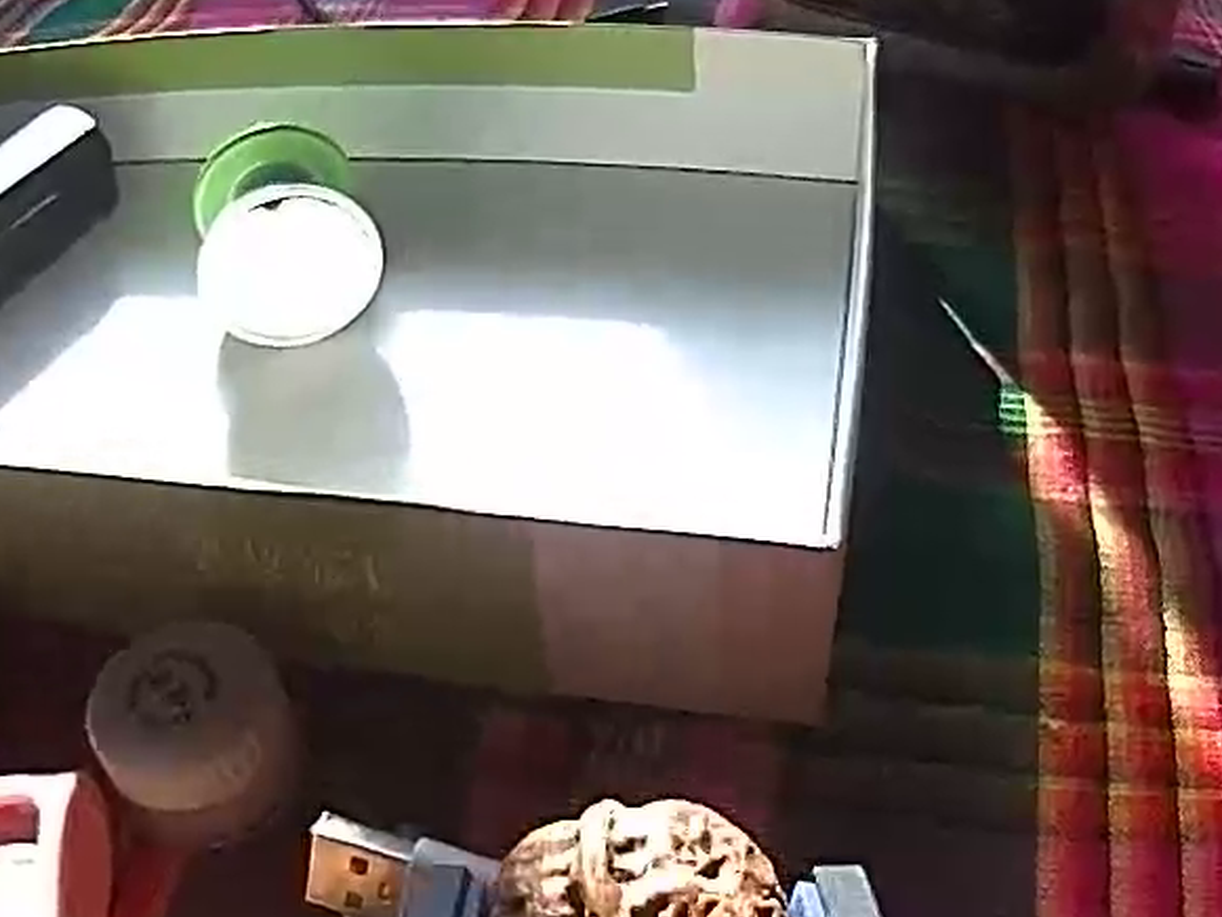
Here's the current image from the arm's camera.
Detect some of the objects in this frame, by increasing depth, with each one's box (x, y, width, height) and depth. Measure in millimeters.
1. white round cap: [86, 620, 211, 228], 160 mm
2. white round cap: [196, 181, 189, 166], 225 mm

